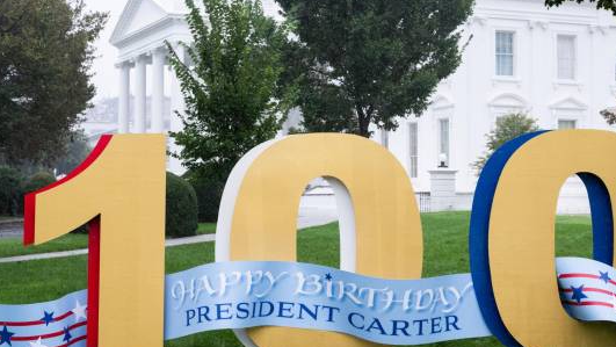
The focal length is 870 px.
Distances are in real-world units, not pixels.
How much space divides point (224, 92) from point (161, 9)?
34.0m

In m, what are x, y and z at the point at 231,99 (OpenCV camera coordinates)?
(-1.60, -1.55, 18.16)

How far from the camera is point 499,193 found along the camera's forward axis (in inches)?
292

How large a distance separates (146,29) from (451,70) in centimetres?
2814

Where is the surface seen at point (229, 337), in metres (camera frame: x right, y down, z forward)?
(-0.79, 1.65, 8.76)

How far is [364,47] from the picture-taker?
27.3 m

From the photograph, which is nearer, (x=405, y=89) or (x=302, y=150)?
(x=302, y=150)

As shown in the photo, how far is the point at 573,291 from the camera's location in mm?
7557

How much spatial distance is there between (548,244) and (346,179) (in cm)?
187

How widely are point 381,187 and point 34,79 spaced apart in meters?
30.6

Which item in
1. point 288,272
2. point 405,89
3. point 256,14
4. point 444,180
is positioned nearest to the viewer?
point 288,272

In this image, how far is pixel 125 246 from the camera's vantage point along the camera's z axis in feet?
23.2

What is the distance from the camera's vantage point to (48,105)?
36.5 metres

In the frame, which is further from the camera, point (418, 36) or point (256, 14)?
point (418, 36)

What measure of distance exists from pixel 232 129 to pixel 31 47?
18.5 meters

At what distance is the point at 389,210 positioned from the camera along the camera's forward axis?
7558mm

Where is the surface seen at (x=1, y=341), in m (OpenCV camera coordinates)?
(-2.43, 1.34, 6.96)

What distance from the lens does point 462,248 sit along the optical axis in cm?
1687

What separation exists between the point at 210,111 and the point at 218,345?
10770 millimetres

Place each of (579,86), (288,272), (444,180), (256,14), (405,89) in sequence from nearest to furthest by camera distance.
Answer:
(288,272) < (256,14) < (405,89) < (444,180) < (579,86)

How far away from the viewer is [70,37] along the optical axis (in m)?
39.1

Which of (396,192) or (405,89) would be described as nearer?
(396,192)

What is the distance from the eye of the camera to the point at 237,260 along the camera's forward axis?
23.5 ft
